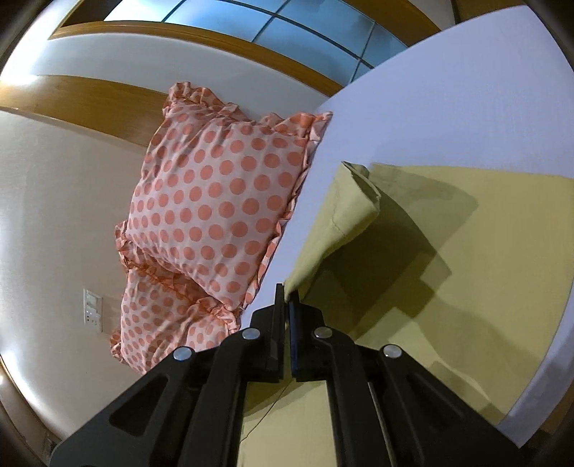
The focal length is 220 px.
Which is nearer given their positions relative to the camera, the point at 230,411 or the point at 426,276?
the point at 230,411

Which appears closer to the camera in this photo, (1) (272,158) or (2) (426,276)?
(2) (426,276)

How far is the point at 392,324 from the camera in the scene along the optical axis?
0.387 feet

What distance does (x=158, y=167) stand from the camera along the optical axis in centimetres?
41.6

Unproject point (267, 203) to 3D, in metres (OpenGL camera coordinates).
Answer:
(-0.033, 0.053, -0.379)

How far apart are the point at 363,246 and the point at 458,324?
0.331 ft

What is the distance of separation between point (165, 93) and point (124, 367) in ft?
3.340

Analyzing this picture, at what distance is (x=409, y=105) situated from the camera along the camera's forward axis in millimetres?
167

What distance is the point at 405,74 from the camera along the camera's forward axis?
181 mm

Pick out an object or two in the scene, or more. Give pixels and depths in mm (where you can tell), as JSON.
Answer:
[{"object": "wall switch plate", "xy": [92, 309]}, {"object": "pillows", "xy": [222, 201], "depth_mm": 373}, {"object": "pants", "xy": [466, 252], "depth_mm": 87}]

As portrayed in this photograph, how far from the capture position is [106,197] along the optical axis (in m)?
0.486

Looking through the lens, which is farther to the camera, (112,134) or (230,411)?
(112,134)

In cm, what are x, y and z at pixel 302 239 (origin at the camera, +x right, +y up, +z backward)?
(2.1, -0.7, -29.5)

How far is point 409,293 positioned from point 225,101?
0.601m

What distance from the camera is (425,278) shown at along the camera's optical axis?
10.8 cm

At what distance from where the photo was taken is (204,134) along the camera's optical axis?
1.292 feet

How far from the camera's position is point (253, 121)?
40.8 centimetres

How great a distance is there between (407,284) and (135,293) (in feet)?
2.119
